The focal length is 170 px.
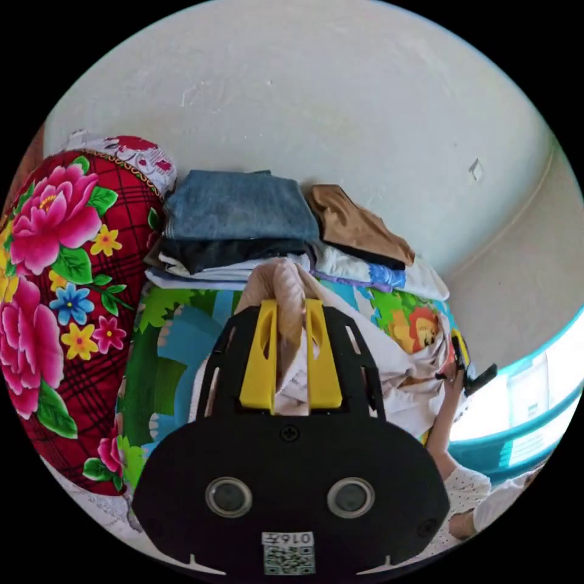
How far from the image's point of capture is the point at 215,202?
13.91 inches

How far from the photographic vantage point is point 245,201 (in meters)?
0.382

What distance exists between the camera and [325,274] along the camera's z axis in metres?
0.534

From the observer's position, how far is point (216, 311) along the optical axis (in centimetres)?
39.7

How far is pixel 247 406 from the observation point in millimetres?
60

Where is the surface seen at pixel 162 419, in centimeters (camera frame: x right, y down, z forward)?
(-25.4, 23.8, 22.4)

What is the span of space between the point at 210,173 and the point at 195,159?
0.162 meters

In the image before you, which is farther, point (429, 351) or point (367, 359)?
point (429, 351)

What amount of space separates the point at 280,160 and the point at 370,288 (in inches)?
23.91

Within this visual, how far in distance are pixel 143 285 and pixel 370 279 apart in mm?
677

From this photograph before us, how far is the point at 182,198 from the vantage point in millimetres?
331

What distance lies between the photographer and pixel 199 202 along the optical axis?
345mm

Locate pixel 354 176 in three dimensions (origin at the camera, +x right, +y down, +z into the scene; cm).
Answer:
(25.8, -50.8, 59.1)

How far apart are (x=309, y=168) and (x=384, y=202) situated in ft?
1.362

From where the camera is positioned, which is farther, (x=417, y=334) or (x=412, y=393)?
(x=417, y=334)

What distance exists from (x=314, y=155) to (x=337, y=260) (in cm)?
42.0

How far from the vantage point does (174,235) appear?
28.6 centimetres

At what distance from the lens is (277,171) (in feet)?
1.829

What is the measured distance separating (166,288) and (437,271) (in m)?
1.888

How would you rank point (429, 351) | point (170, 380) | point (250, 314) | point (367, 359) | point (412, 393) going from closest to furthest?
point (367, 359) → point (250, 314) → point (170, 380) → point (412, 393) → point (429, 351)

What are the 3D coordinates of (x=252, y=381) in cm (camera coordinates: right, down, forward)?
(-1.7, 3.6, 6.8)

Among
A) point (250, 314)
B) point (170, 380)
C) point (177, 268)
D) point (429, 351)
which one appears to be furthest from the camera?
point (429, 351)

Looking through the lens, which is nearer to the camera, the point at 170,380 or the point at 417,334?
the point at 170,380
